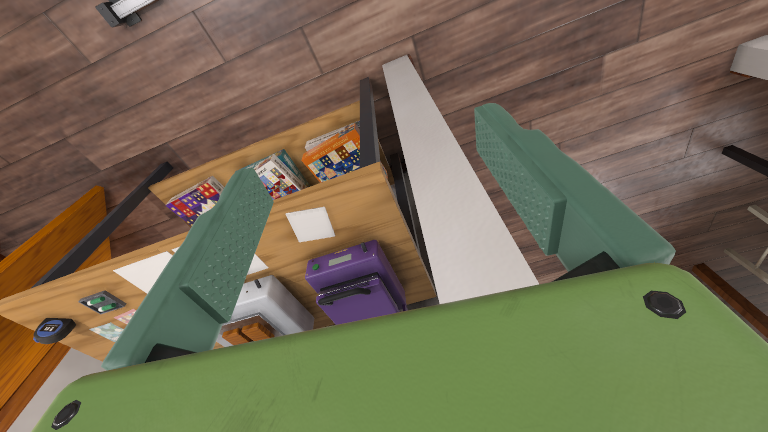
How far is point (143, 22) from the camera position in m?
1.172

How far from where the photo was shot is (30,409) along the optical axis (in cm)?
178.3

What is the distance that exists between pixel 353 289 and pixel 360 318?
0.169 meters

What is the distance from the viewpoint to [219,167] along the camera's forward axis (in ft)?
4.404

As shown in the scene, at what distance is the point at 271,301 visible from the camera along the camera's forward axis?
0.784m

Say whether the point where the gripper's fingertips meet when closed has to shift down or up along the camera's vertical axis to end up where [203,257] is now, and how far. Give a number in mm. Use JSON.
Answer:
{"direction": "down", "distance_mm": 41}

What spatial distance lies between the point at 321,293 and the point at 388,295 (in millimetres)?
170

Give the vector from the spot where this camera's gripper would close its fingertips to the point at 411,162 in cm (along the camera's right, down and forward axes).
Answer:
(6.7, -8.5, 48.7)

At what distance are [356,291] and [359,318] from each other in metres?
0.169

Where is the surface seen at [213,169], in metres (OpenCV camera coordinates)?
(-0.768, -0.209, 1.347)

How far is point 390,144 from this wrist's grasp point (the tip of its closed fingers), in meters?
1.461

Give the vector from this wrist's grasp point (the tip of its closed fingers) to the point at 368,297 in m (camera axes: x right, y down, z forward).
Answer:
(-0.029, 0.228, 0.594)

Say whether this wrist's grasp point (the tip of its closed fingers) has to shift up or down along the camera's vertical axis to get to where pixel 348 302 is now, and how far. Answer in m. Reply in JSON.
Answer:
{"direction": "down", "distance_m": 0.243}

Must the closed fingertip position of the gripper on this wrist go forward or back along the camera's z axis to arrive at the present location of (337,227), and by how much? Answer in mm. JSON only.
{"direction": "forward", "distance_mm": 597}

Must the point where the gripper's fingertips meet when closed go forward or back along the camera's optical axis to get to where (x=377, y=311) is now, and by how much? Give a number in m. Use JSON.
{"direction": "forward", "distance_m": 0.634}

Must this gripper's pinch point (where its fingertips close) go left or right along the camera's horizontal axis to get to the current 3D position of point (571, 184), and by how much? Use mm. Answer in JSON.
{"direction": "right", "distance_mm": 58}

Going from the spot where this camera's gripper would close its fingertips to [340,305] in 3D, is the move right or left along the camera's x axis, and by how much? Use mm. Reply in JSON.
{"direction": "left", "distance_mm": 100}

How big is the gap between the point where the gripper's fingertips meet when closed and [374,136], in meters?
0.753

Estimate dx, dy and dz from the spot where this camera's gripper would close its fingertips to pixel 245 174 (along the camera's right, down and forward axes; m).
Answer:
(-0.055, 0.008, -0.006)

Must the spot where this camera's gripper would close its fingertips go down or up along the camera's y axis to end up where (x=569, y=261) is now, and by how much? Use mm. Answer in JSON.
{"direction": "down", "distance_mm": 40}
